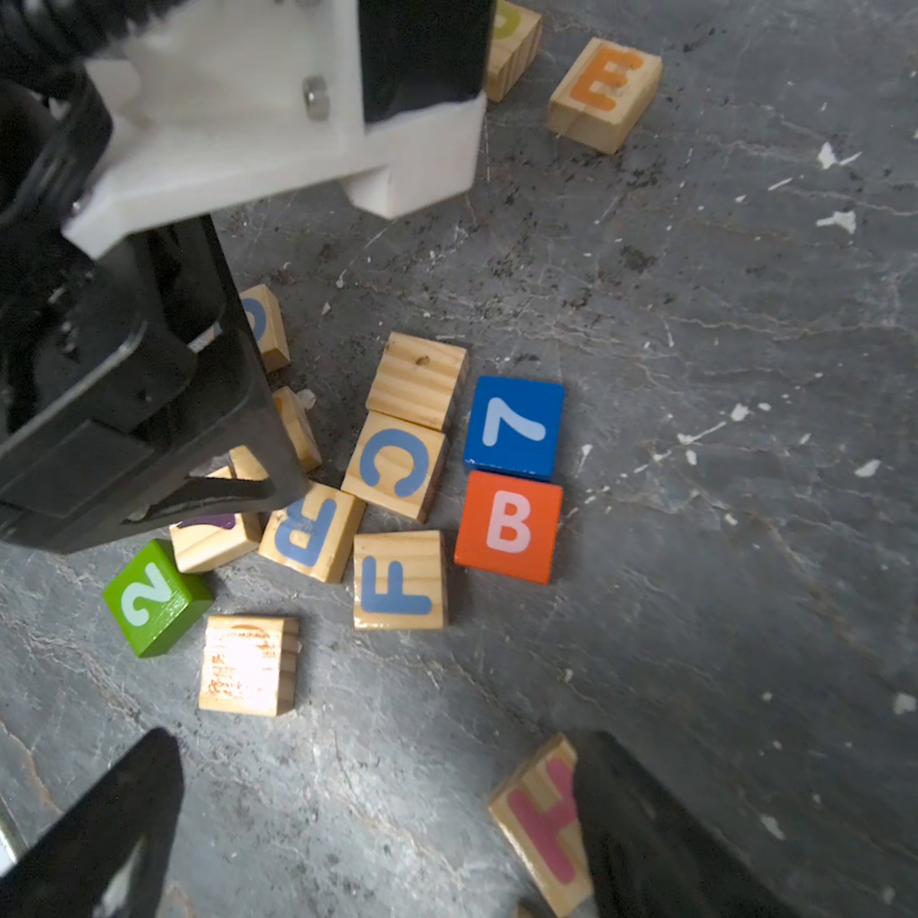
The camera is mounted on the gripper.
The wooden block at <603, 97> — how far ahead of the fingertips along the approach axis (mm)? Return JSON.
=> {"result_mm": 167}
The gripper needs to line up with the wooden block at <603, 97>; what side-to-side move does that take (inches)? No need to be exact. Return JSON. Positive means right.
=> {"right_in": 3}
